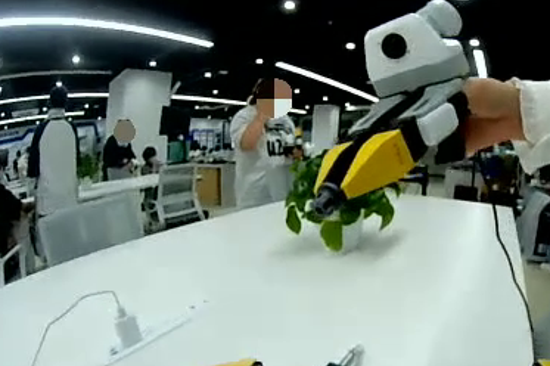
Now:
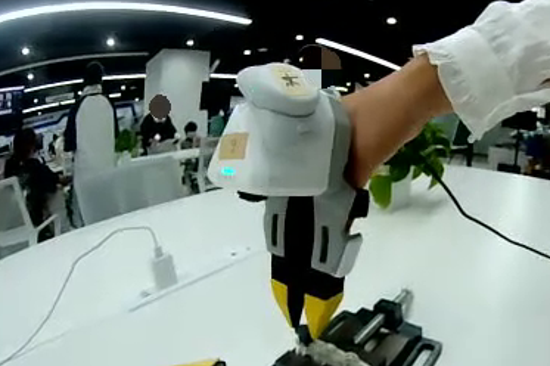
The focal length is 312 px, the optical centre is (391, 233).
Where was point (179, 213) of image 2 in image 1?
[140, 260]
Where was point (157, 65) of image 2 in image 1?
[119, 85]
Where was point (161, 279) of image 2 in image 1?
[127, 338]
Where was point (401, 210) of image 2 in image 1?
[353, 252]
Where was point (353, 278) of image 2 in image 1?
[305, 334]
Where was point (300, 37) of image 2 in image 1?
[260, 61]
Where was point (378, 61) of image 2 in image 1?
[336, 84]
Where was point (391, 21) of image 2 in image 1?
[350, 46]
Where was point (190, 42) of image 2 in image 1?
[153, 62]
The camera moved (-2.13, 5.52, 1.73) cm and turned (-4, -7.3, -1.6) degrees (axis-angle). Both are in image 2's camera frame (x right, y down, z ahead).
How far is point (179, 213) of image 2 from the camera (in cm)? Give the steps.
Match in image 1: (140, 260)
Lens distortion: too large to triangulate
Estimated depth ~ 76.6 cm
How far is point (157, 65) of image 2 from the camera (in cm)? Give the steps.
Match in image 1: (119, 85)
Lens distortion: too large to triangulate
Estimated depth ~ 385.8 cm
